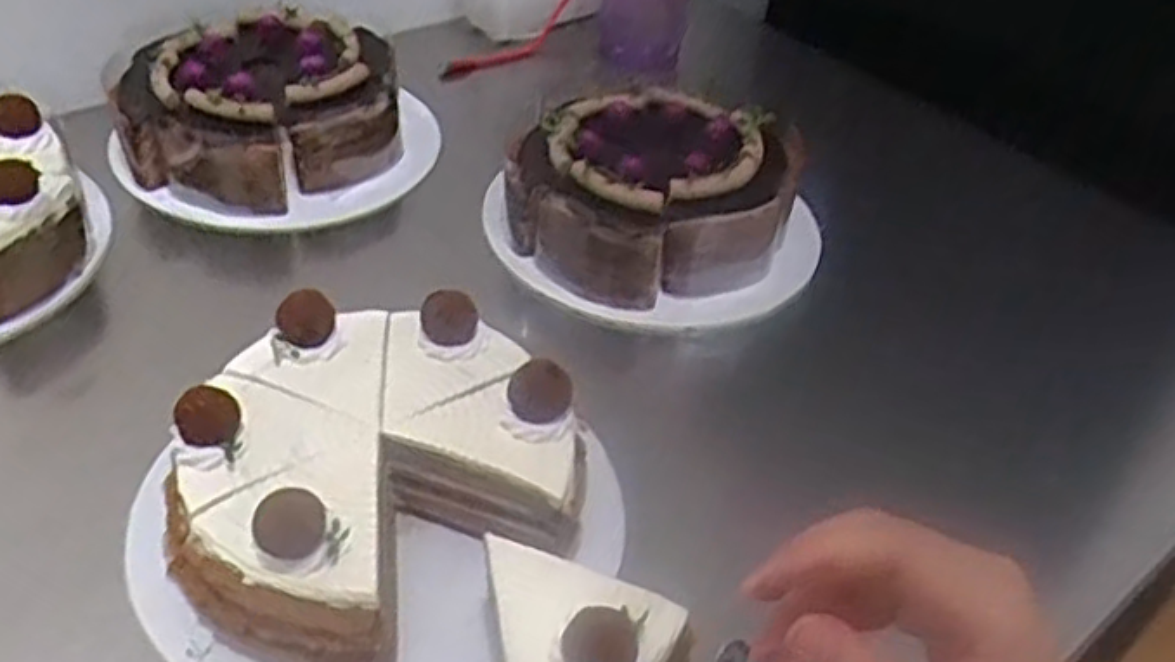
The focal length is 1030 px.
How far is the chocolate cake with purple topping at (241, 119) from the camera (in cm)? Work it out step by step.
Edge pixels: (111, 108), (399, 108)
Actual span ≈ 18.8 cm
Span in the image = 399 - 111 = 288 px
Depth = focal length * actual span / span in the image = 1030 * 18.8 / 288 = 67.2 cm
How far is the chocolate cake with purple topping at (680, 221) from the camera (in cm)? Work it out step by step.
Edge pixels: (505, 195), (797, 195)
Actual span ≈ 18.4 cm
Span in the image = 797 - 505 = 292 px
Depth = focal length * actual span / span in the image = 1030 * 18.4 / 292 = 64.9 cm
